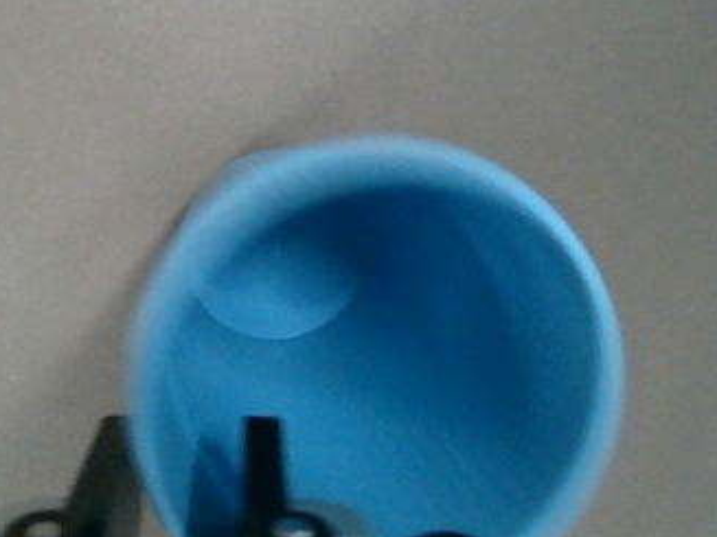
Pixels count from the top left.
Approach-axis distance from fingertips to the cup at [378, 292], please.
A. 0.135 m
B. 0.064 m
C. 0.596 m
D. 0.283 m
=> B
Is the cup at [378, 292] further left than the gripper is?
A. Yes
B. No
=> B
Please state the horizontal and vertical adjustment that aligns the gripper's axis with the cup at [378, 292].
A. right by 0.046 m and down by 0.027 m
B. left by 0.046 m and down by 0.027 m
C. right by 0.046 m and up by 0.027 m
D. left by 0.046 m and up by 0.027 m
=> C
